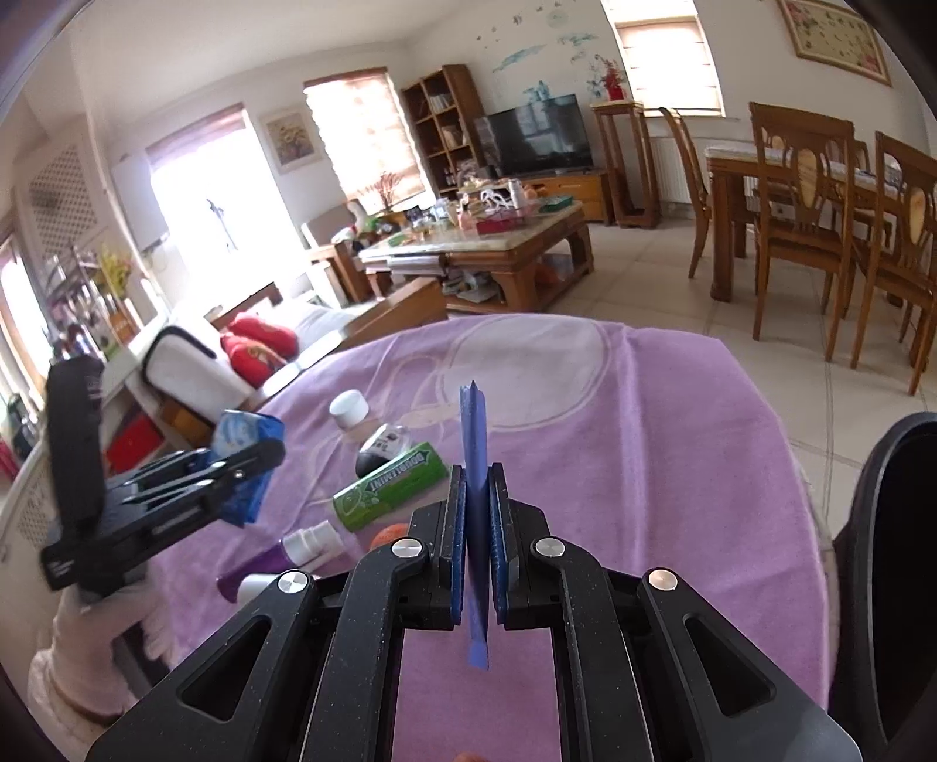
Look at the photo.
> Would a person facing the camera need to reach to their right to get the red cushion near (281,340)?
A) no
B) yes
B
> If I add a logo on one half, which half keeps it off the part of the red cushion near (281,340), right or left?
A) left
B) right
B
